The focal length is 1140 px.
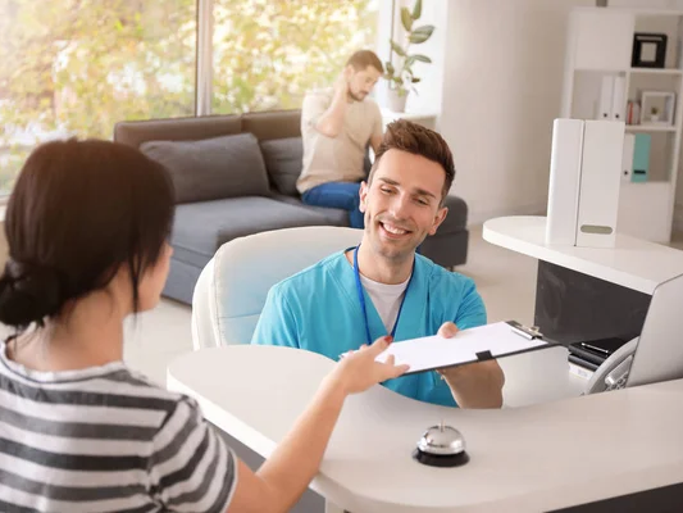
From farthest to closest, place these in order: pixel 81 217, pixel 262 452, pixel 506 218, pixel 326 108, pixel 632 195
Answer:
pixel 632 195 → pixel 326 108 → pixel 506 218 → pixel 262 452 → pixel 81 217

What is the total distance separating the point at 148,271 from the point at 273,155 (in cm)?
475

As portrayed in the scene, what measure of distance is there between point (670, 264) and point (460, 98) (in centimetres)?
444

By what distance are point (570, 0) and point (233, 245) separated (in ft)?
17.9

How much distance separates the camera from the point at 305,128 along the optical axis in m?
5.84

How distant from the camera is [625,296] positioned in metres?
2.91

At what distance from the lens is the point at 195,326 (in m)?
2.60

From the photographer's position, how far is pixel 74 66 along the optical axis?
573 cm

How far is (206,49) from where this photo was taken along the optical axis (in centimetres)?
629

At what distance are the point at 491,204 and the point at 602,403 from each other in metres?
5.59

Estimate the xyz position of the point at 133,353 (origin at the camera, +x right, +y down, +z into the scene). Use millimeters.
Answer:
(-836, 390, 4587)

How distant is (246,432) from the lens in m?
1.71

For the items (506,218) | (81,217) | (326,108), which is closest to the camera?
(81,217)

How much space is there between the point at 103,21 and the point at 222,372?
4.25 meters

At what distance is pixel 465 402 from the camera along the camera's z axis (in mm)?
2046

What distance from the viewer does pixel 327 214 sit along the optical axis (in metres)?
5.58

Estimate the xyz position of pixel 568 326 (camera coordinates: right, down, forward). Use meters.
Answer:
(0.62, 0.19, 3.12)

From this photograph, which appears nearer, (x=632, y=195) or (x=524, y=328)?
(x=524, y=328)

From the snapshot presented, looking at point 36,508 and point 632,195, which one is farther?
point 632,195

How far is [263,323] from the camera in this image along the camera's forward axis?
234 cm

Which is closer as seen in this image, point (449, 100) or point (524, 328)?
point (524, 328)

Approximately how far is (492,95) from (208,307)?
4989 millimetres

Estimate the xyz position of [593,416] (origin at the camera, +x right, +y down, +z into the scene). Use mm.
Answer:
(402, 254, 1812)
